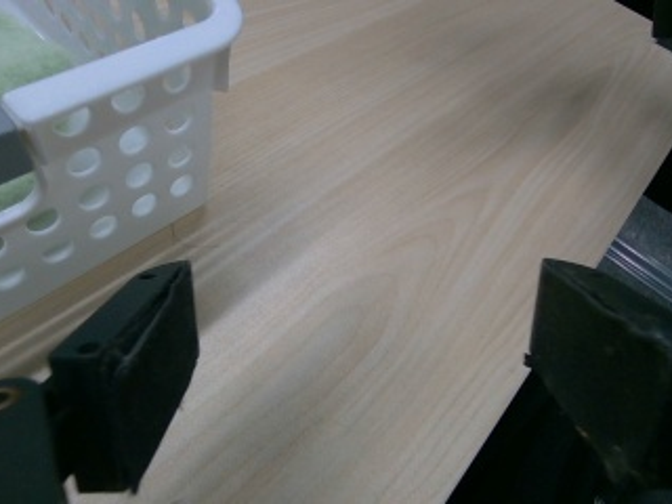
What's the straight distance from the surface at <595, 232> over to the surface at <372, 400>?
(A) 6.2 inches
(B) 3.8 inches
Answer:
(A) 6.2 inches
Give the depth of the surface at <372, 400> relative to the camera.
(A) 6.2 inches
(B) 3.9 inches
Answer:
(A) 6.2 inches
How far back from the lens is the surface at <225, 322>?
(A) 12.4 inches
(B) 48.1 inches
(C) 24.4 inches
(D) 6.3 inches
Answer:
(D) 6.3 inches
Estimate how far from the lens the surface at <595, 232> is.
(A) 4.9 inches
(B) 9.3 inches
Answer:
(B) 9.3 inches
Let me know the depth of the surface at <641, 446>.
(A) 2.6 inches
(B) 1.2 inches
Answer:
(A) 2.6 inches
